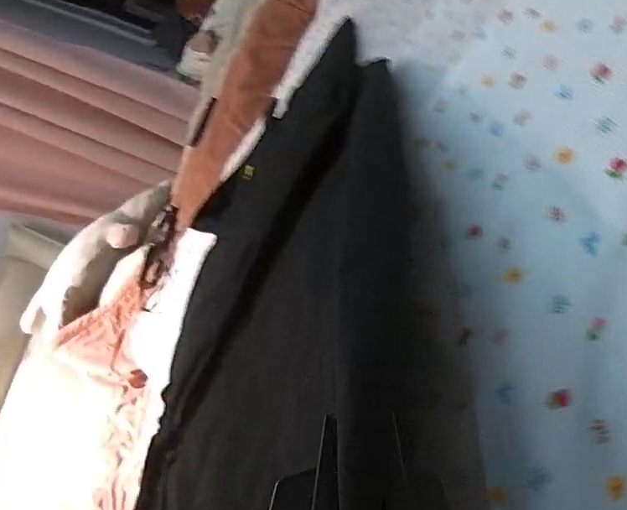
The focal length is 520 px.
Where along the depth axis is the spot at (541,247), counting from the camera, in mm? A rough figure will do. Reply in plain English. Looks like 169 mm.
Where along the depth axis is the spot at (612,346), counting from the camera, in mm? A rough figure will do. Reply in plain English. Looks like 129 mm.
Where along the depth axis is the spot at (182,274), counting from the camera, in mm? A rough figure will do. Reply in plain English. Looks like 1025 mm.
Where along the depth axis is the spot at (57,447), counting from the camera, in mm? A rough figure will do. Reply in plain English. Looks like 1378 mm.
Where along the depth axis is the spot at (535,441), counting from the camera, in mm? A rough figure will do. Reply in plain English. Looks like 143 mm.
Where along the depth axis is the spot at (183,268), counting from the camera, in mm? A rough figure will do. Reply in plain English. Looks like 1027 mm.
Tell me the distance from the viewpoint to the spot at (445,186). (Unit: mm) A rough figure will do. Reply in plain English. The depth is 240 mm.
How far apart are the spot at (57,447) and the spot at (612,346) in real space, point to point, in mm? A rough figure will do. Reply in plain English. Close to 1625 mm.
